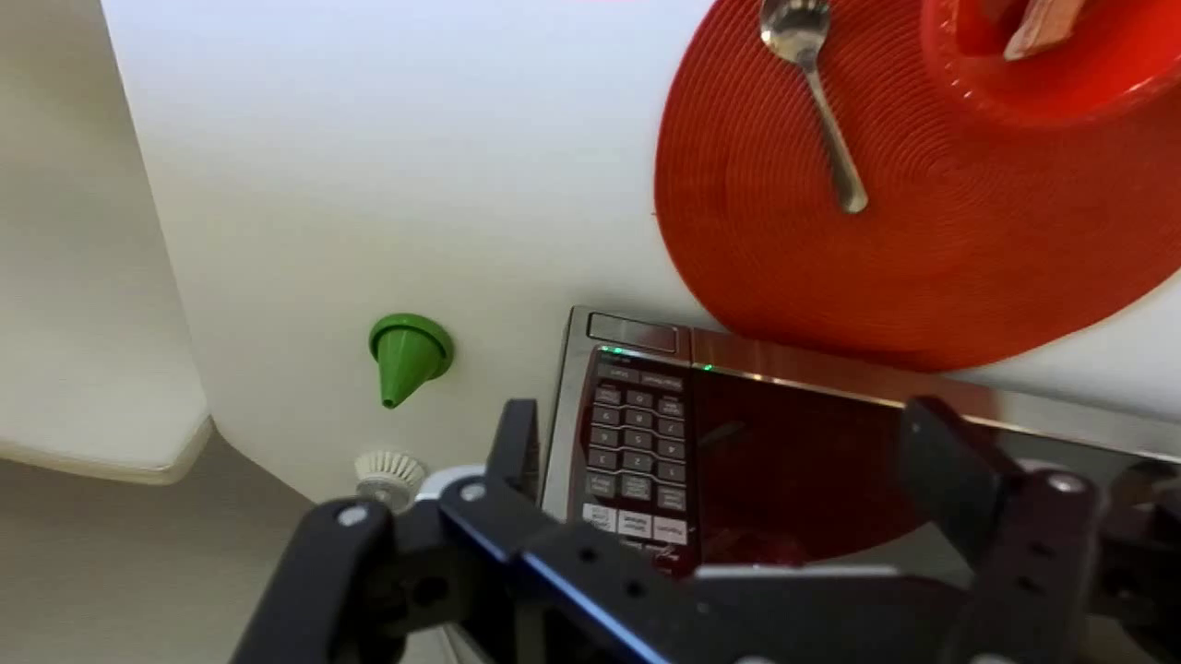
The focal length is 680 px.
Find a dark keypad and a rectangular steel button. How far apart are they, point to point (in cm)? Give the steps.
Dark keypad: pixel (638, 452), depth ≈ 40.3 cm
Rectangular steel button: pixel (632, 333), depth ≈ 47.9 cm
Offset in the image plane ≈ 7.1 cm
Depth offset = 47.9 − 40.3 = 7.6 cm
Straight-line distance = √(offset in the image plane² + depth offset²) = √(7.1² + 7.6²) = 10.4 cm
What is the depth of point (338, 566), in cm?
9.5
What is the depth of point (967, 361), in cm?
52.3
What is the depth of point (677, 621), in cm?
7.6
